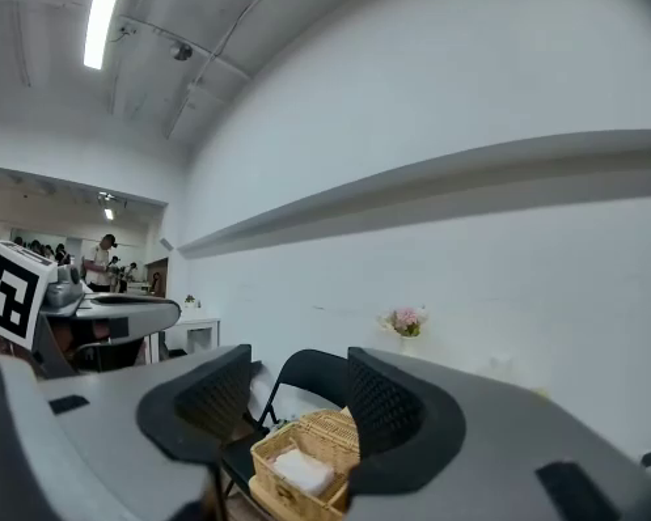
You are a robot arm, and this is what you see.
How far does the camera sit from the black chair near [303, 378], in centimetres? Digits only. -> 91.6
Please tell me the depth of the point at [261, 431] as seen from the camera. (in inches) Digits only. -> 31.7
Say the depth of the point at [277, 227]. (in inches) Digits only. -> 52.0
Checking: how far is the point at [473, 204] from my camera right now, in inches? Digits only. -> 26.6
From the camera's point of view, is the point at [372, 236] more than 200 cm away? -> Nope.
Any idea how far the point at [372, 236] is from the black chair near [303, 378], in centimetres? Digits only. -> 78.1
